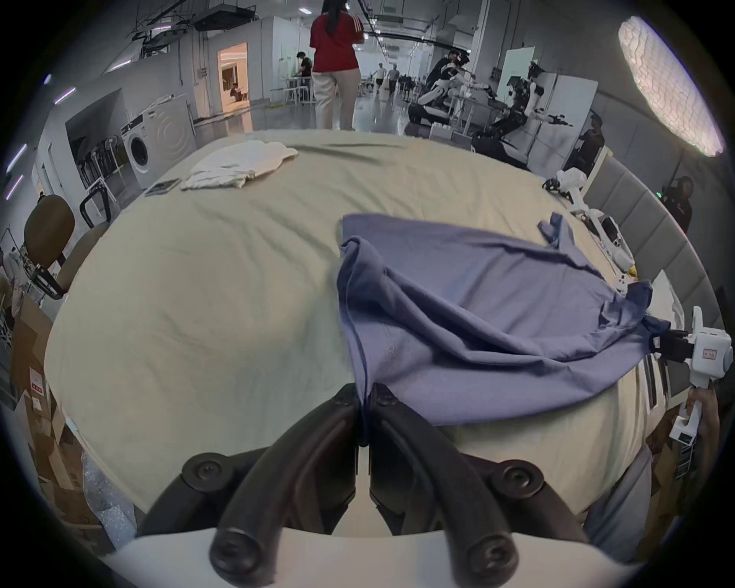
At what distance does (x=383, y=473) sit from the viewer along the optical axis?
0.244ft

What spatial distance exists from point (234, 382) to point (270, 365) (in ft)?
0.139

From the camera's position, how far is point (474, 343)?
0.637 feet

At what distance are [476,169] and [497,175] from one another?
0.092m

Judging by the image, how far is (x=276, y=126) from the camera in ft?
7.795

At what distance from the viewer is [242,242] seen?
0.279 meters

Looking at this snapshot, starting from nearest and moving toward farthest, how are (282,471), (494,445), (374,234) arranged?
(282,471)
(494,445)
(374,234)

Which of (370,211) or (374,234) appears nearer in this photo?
(374,234)

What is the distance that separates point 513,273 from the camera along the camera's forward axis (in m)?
0.290

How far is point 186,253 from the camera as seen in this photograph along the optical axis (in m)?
0.260

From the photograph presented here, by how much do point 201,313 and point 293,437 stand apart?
233mm

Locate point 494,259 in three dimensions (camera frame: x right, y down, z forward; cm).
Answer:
(19.4, -5.4, 29.4)

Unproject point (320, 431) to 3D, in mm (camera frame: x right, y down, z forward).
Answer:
(-17, 49, 67)

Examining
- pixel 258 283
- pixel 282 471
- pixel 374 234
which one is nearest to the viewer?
pixel 282 471

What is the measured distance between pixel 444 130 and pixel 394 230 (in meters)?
3.281

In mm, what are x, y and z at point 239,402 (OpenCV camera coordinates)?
(-124, 104, 168)

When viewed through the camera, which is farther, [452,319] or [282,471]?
[452,319]

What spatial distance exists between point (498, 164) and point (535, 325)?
2.661ft

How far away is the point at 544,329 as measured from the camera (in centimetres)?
22.8

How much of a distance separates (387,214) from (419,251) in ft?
0.325

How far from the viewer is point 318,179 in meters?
0.400

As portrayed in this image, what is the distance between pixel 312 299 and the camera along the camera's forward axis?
0.789 ft

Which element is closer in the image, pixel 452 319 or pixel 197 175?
pixel 452 319
